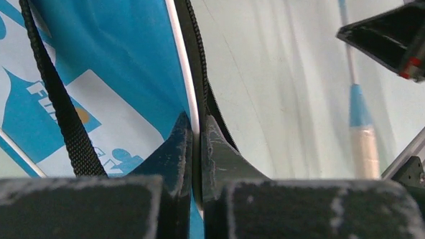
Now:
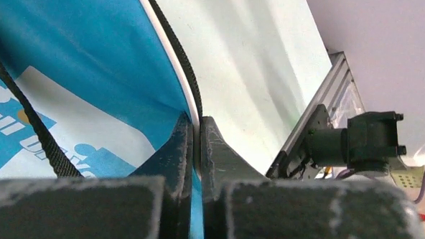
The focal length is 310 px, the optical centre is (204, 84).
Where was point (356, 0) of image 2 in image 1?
out of view
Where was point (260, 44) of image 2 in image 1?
[353, 82]
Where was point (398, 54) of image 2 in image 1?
out of view
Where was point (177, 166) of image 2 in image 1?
on the gripper
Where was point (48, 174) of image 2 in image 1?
hidden
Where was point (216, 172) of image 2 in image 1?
on the gripper
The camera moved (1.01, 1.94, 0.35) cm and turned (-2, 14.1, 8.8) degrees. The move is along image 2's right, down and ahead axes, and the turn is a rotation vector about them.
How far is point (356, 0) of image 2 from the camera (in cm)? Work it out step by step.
In image 1: out of view, so can't triangulate
Estimated depth ≈ 66.3 cm
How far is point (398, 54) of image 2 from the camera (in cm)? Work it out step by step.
In image 1: out of view, so can't triangulate
Estimated depth ≈ 67.2 cm
